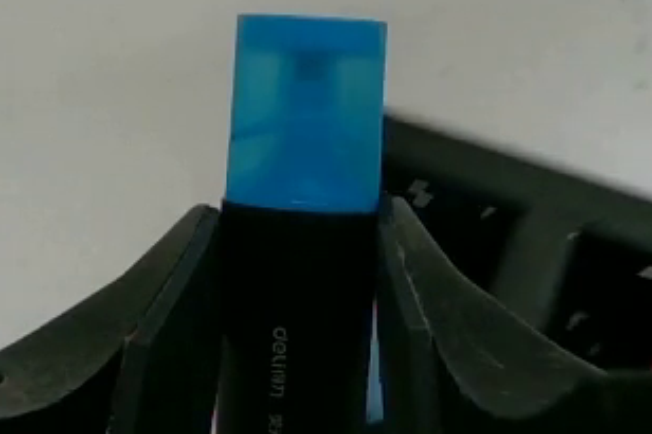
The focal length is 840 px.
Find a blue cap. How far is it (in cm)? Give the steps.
Location: (308, 125)
Edge pixels: (301, 209), (311, 17)
Span in pixels = sqrt((311 - 301)^2 + (209 - 17)^2) = 192 px
Physical span ≈ 3.2 cm
Distance from the camera = focal length * physical span / span in pixels = 840 * 3.2 / 192 = 14.0 cm
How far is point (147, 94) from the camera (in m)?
0.457
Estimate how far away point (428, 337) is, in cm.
8.6
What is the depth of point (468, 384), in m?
0.071
